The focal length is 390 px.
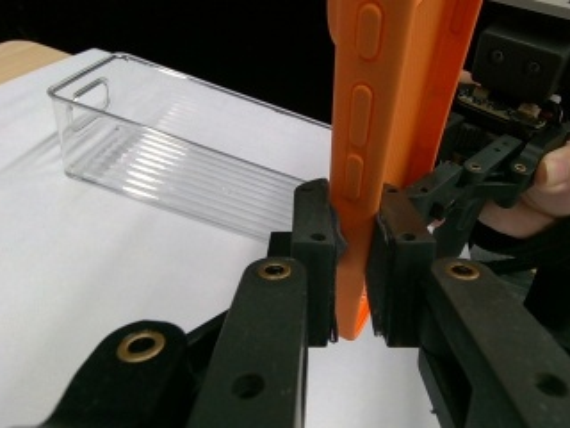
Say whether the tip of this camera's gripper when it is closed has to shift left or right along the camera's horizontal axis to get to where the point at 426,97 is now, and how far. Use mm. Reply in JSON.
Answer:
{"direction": "right", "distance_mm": 37}

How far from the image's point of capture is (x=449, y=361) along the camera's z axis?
0.071m

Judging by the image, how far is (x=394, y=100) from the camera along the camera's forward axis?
0.074 metres

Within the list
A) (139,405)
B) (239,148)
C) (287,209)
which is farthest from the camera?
(239,148)

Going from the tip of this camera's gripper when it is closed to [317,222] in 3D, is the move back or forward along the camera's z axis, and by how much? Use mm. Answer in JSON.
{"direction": "back", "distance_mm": 22}

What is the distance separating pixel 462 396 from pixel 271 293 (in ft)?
0.125

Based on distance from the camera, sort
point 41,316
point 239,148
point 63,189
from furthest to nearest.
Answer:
point 239,148 > point 63,189 > point 41,316

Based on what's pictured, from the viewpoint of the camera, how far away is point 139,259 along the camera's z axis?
292mm

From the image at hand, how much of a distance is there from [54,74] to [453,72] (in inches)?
17.55

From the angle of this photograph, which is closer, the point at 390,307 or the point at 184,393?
the point at 184,393

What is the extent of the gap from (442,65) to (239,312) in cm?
12.8

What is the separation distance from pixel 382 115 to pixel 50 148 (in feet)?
1.175

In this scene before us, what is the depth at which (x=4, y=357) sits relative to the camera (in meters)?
0.224

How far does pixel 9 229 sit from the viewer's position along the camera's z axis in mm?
285

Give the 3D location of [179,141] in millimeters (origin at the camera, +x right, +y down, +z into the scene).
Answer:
(-75, -52, 284)

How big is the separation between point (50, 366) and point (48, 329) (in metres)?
0.024

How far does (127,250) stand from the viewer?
0.968 ft

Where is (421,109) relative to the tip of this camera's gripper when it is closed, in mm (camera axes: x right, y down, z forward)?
(36, -45, 45)

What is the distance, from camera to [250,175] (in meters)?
0.394

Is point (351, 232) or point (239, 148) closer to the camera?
point (351, 232)

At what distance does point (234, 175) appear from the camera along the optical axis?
387 mm

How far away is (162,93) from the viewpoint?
0.470m

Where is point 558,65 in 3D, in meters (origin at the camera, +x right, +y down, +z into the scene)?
(0.135, -0.073, 0.177)

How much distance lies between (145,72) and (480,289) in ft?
1.358

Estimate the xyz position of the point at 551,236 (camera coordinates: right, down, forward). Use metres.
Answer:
(0.189, 0.016, 0.257)

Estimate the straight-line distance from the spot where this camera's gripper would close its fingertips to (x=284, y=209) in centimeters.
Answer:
25.9
